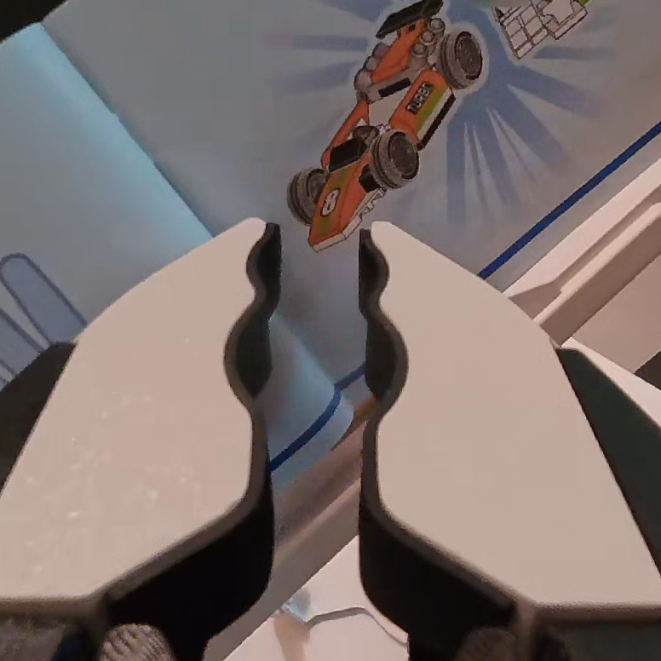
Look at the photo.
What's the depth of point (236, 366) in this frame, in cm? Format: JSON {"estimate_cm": 9.3}
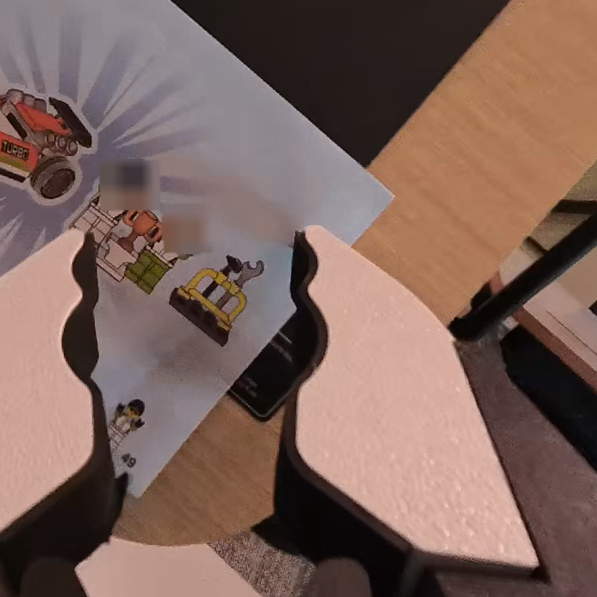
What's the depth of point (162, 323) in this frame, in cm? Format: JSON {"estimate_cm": 13.7}
